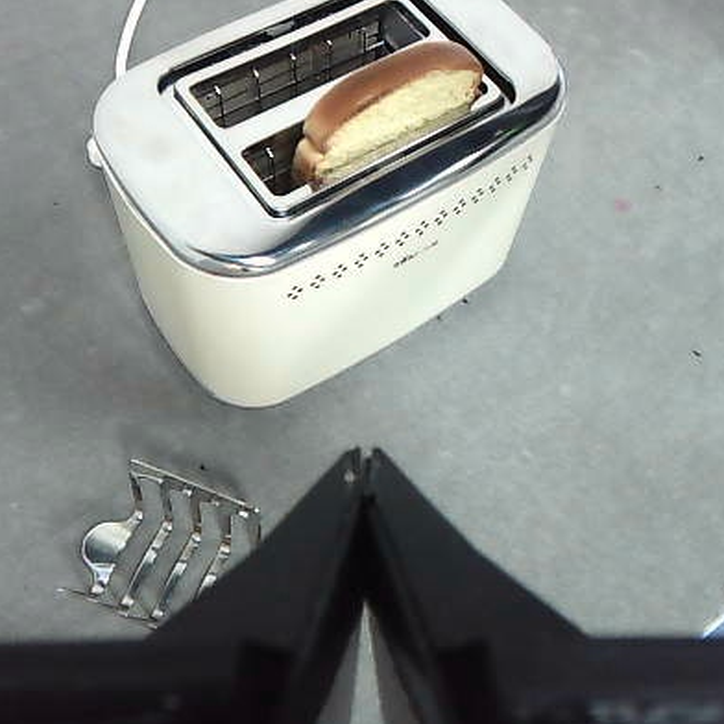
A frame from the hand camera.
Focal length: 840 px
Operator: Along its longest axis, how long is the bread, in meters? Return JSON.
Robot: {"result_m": 0.102}
